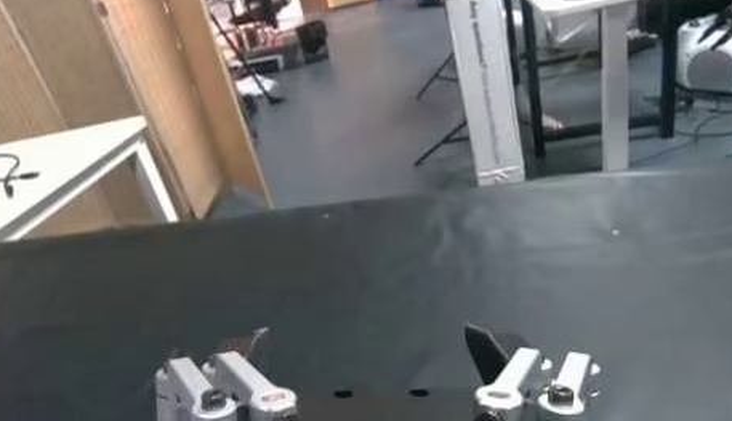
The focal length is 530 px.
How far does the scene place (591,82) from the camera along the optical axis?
9.682 feet

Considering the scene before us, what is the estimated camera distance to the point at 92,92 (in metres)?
2.08

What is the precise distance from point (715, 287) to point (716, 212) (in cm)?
9.4

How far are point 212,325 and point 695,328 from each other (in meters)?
0.37

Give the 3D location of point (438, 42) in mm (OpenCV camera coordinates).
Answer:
(614, -1444, 4575)

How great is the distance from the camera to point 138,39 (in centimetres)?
203.8

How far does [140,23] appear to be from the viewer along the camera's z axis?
2.06 m

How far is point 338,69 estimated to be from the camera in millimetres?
4598

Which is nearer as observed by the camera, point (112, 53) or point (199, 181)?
point (112, 53)

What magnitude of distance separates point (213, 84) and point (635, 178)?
206.2 centimetres

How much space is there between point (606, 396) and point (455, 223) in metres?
0.23

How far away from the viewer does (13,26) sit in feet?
6.70

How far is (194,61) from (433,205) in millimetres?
2042

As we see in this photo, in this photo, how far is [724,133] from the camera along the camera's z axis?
2102mm

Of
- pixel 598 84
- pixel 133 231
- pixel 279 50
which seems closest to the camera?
pixel 133 231

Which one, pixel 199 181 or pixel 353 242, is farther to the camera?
pixel 199 181

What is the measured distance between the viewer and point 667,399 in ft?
1.00

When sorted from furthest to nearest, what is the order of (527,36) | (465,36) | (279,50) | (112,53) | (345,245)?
(279,50) > (527,36) > (112,53) > (465,36) > (345,245)

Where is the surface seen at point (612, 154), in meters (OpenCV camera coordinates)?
(0.650, -0.148, 1.419)

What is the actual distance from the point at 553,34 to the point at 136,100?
2.65 metres

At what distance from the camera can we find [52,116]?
2234mm

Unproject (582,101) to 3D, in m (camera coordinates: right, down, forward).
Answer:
(1.113, -0.561, 2.767)

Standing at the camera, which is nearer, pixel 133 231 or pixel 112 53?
pixel 133 231
